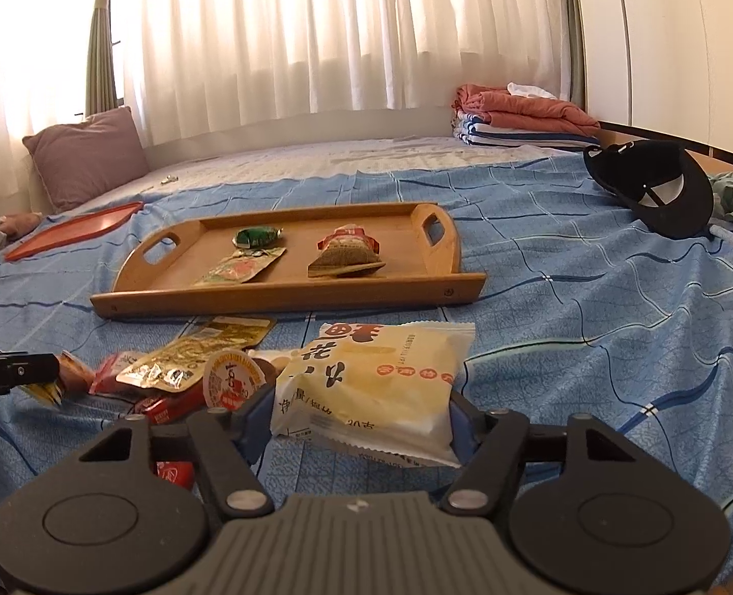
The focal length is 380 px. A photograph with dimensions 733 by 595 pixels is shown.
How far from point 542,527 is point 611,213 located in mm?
579

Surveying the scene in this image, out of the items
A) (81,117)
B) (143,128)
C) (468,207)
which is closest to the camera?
(468,207)

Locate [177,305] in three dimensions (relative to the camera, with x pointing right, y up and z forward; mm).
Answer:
(-169, -7, 310)

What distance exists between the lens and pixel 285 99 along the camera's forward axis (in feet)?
5.001

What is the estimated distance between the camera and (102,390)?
206 mm

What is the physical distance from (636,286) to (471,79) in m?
1.582

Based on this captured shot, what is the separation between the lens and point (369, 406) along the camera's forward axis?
0.399 ft

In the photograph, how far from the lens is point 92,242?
1.895ft

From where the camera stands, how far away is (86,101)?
124.2 centimetres

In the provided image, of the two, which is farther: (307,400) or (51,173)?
(51,173)

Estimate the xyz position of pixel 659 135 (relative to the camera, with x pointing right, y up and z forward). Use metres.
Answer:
(0.957, 0.530, 0.876)

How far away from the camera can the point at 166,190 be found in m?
1.002

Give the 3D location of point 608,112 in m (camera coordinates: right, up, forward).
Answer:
(0.953, 0.727, 1.140)

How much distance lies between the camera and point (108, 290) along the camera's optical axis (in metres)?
0.369

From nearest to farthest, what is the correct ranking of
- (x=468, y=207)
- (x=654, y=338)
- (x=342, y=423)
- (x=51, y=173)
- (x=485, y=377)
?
(x=342, y=423), (x=485, y=377), (x=654, y=338), (x=468, y=207), (x=51, y=173)

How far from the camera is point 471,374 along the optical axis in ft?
0.695

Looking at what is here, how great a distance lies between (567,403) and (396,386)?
11.4 centimetres

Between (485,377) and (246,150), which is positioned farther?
(246,150)

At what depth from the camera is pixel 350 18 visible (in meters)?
1.325

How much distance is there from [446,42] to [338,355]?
177.3 cm

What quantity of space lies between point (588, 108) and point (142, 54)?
2.099 metres

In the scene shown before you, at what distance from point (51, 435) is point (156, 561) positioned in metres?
0.233

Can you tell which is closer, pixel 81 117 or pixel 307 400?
pixel 307 400
